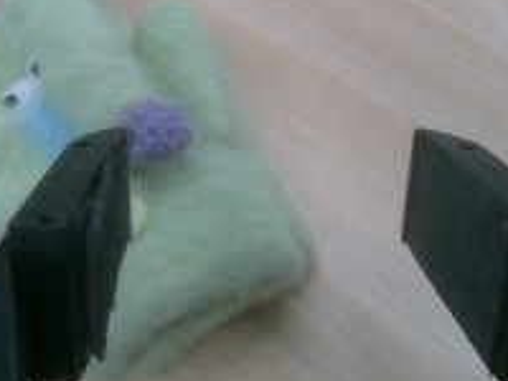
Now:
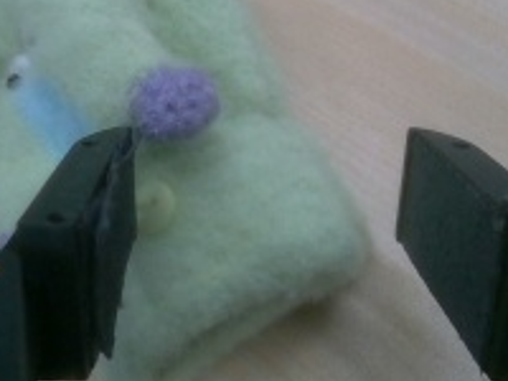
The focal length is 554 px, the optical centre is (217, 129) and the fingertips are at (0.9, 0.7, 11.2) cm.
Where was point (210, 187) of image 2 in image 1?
[178, 203]
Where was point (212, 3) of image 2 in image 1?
[187, 52]
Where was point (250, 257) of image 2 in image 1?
[208, 262]
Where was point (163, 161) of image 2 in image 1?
[140, 177]
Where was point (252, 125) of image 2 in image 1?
[216, 154]
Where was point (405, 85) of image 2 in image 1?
[350, 121]
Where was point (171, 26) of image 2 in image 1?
[153, 71]
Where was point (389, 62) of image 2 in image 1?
[338, 101]
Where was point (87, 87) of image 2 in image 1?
[86, 109]
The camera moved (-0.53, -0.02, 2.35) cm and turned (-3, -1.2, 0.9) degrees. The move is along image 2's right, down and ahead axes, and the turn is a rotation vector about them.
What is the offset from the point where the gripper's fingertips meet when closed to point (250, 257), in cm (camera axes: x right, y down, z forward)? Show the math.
In image 1: (208, 262)
Lens distortion: small
With the camera's turn undone = (208, 262) rotated by (3, 1.2, -0.9) degrees = (221, 232)
Shift in x = 221 - 250 = -29 px
Pixels from centre = 221 - 217 = 4 px
Depth = (focal length * move right - pixels from centre * move ahead) / shift = (554 * (-0.53) - 4 * 2.35) / (-29) = (-293.62 - 9.4) / (-29) = -303.02 / (-29) = 10.4 cm
Right of the camera = (x - centre x) * depth / focal length = (250 - 217) * 10.4 / 554 = 0.6 cm
Down from the camera = (y - centre y) * depth / focal length = (257 - 129) * 10.4 / 554 = 2.4 cm
From the fingertips = (right, down, depth) - fingertips = (0.6, 2.4, 10.4) - (0.9, 0.7, 11.2) = (-0.3, 1.7, -0.8) cm
Between the fingers? maybe
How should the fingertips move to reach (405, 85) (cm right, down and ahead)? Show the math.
In image 1: (350, 121)
Lens distortion: small
With the camera's turn undone = (350, 121) rotated by (3, 1.2, -0.9) degrees = (362, 90)
Shift in x = 362 - 405 = -43 px
Pixels from centre = 362 - 217 = 145 px
Depth = (focal length * move right - pixels from centre * move ahead) / shift = (554 * (-0.53) - 145 * 2.35) / (-43) = (-293.62 - 340.75) / (-43) = -634.37 / (-43) = 14.8 cm
Right of the camera = (x - centre x) * depth / focal length = (405 - 217) * 14.8 / 554 = 5.0 cm
Down from the camera = (y - centre y) * depth / focal length = (85 - 129) * 14.8 / 554 = -1.2 cm
From the fingertips = (right, down, depth) - fingertips = (5.0, -1.2, 14.8) - (0.9, 0.7, 11.2) = (4.1, -1.9, 3.6) cm
Between the fingers? no
